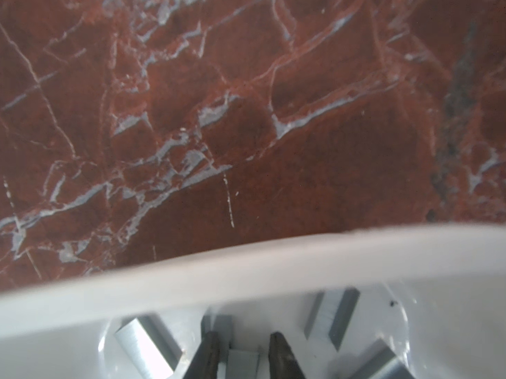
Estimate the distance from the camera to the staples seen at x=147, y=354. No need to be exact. 10 cm
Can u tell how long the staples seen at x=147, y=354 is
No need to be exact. 3 cm
